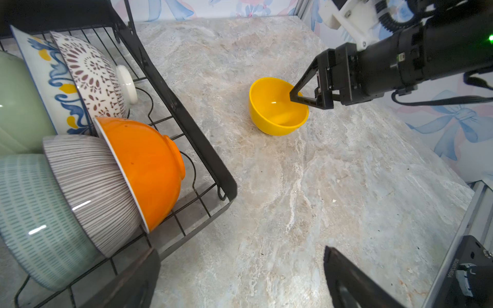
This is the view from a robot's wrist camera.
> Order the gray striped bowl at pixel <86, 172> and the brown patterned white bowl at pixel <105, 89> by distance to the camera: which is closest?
The gray striped bowl sits closer.
